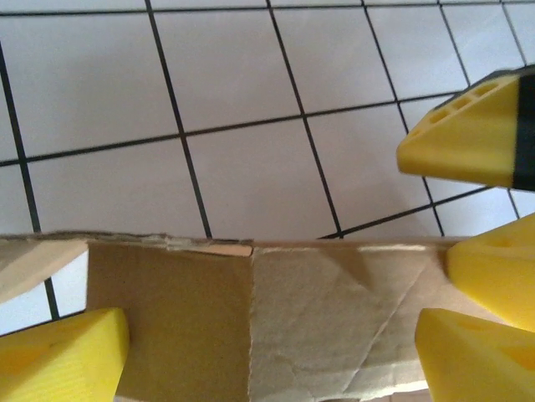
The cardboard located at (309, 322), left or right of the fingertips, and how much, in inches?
Right by 0.4 inches

